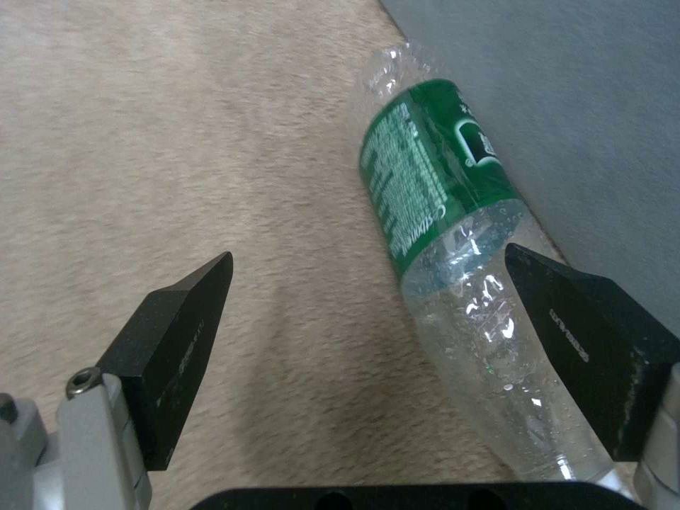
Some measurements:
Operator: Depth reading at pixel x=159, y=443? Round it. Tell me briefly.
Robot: 8 cm, roughly.
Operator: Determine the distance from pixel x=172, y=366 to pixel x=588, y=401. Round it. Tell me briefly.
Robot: Around 11 cm, point to point.
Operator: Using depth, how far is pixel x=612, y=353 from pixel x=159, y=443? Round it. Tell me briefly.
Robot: 11 cm
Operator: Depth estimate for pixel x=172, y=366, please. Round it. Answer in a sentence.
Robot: The camera is 9 cm from pixel x=172, y=366.
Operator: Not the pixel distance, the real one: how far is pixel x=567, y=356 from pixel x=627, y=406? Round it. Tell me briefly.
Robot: 2 cm
